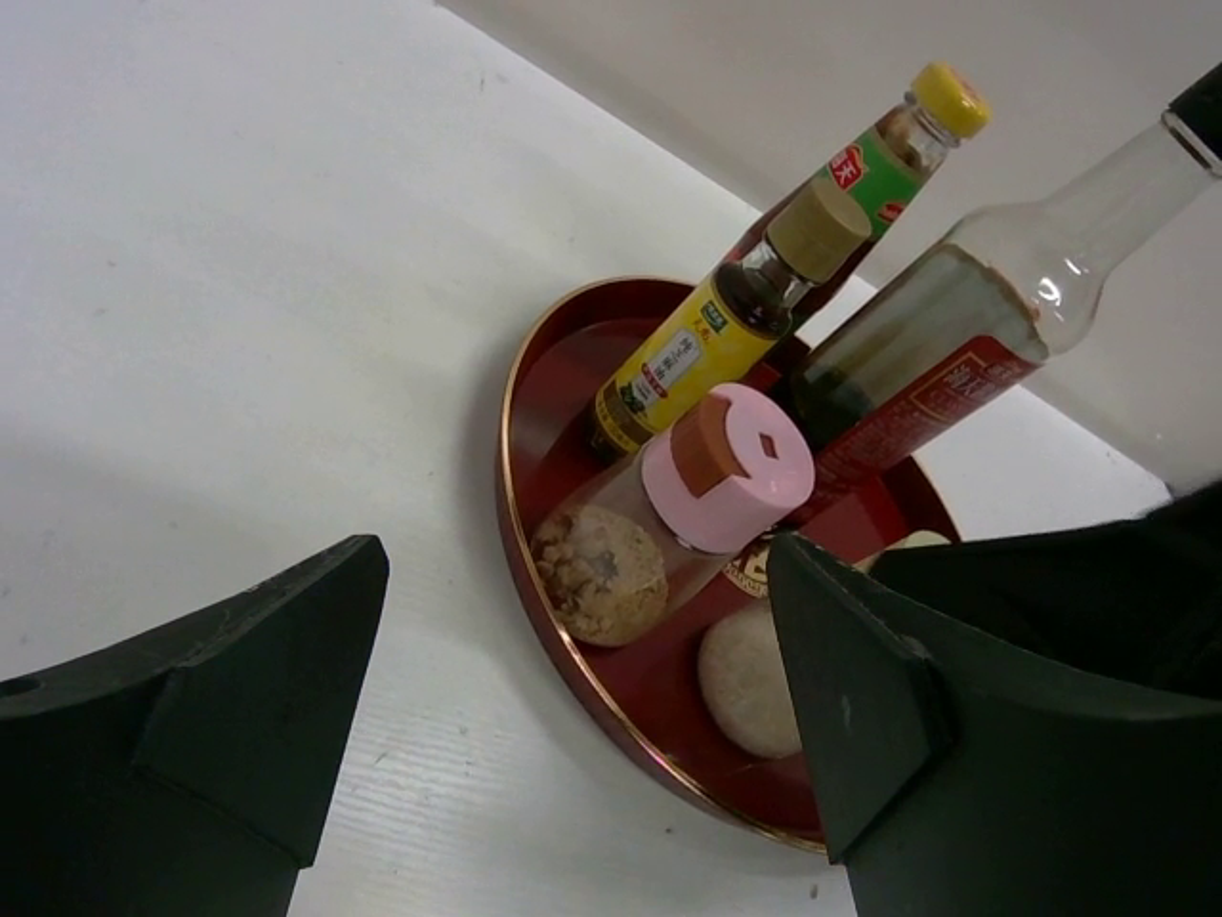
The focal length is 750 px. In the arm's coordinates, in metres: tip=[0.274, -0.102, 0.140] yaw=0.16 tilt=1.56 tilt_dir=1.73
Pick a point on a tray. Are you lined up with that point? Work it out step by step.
Tray: pixel (638, 688)
Where the gripper would land if lowered vertically: (364, 739)
Error right in the picture ≈ 0.102 m
Error up in the picture ≈ 0.037 m
Picture right, in the arm's axes = (cos(yaw), sin(yaw)) = (cos(0.16), sin(0.16)) = (0.987, 0.159)
Picture up, in the arm's axes = (-sin(yaw), cos(yaw)) = (-0.159, 0.987)
Move = error right × picture right + error up × picture up = 0.102 × (0.987, 0.159) + 0.037 × (-0.159, 0.987) = (0.095, 0.053) m
New position = tip + move = (0.274, -0.102) + (0.095, 0.053) = (0.369, -0.049) m
Length of the move = √(0.095² + 0.053²) = 0.109 m
Lined up (within 0.02 m)? 0.109 ≥ 0.02, so no
